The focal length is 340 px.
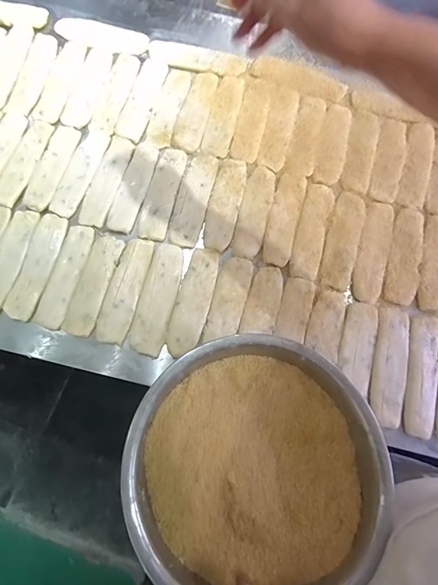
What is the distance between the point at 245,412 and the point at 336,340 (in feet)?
0.666

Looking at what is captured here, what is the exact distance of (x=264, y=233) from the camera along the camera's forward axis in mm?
618

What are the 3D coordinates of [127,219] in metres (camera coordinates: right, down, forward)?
(-0.166, -0.132, 0.621)

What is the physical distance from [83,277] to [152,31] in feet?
1.864

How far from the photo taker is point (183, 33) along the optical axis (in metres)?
0.744

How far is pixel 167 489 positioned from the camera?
44.1 centimetres

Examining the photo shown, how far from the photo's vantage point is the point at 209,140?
670 millimetres

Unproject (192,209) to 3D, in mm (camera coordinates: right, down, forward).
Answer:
(-50, -153, 628)

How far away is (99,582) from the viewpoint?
3.465 feet

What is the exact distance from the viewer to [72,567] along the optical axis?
1.043 metres

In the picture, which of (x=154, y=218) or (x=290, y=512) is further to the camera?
(x=154, y=218)

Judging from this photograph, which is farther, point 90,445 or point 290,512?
point 90,445

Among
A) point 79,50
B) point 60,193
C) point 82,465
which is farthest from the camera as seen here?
point 82,465

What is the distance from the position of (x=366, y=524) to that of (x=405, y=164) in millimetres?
626

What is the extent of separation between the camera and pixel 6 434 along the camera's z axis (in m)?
1.282

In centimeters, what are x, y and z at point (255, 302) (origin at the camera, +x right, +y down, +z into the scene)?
(6.2, 1.7, 58.5)

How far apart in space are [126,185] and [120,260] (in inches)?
5.82

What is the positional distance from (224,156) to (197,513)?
23.24 inches

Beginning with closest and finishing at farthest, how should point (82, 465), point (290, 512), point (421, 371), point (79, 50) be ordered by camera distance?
1. point (290, 512)
2. point (421, 371)
3. point (79, 50)
4. point (82, 465)

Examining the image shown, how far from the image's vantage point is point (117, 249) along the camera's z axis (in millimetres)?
602

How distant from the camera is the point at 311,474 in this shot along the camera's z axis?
46.8cm

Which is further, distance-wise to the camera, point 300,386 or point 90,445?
point 90,445

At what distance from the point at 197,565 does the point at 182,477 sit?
103 millimetres
